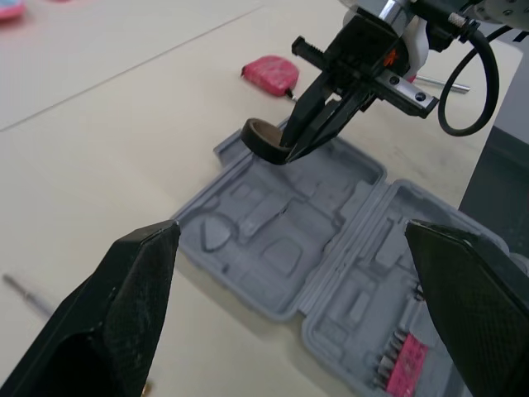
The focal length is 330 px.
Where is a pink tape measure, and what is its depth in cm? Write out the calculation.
Location: (271, 71)
Endpoints: (242, 68), (297, 81)
Size in the image = sqrt((297 - 242)**2 + (81 - 68)**2) = 57 px
Real size ~ 7.0 cm
Depth = focal length * real size / size in the image = 330 * 7.0 / 57 = 40.5 cm
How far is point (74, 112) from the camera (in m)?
0.327
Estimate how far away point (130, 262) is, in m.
0.067
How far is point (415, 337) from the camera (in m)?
0.235
